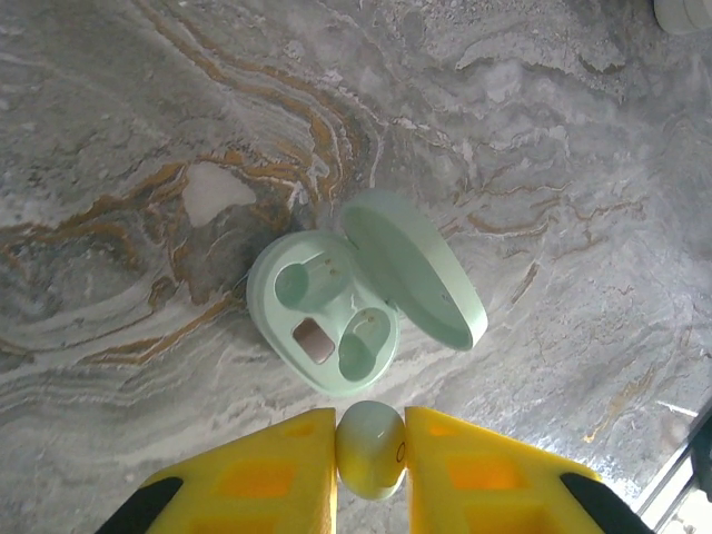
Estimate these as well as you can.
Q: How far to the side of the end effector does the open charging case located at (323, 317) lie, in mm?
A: 14 to the left
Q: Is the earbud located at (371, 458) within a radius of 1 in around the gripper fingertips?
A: Yes.
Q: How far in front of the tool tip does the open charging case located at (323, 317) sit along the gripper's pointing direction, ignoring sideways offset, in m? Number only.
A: 0.048
